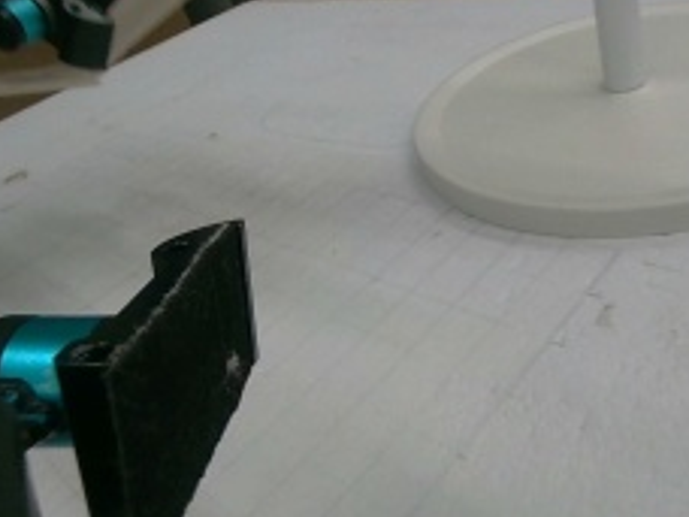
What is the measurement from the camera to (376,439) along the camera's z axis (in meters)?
0.191

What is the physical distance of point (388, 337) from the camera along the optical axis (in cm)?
22.4

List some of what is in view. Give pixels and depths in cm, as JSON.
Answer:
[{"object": "stand", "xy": [654, 119], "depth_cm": 25.6}]

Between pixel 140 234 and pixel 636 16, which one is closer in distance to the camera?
pixel 636 16

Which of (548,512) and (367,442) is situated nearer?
(548,512)

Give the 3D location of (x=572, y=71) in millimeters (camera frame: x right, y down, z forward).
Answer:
(116, -95, 318)

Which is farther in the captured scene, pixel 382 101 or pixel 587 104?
pixel 382 101

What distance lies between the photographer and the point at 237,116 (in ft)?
1.494

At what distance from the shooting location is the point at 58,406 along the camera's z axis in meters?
0.074

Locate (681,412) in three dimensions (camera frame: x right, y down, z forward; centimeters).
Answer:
(8.7, 4.0, 16.2)

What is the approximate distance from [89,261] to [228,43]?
1.149ft

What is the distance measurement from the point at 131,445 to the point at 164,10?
0.579 ft

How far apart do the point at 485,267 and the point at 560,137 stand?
2.98 inches

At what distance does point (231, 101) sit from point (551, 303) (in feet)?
1.104

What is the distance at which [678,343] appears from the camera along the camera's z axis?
180mm

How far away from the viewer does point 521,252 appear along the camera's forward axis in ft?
0.772

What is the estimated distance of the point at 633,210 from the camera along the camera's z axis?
217 millimetres

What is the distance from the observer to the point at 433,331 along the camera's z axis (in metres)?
0.218
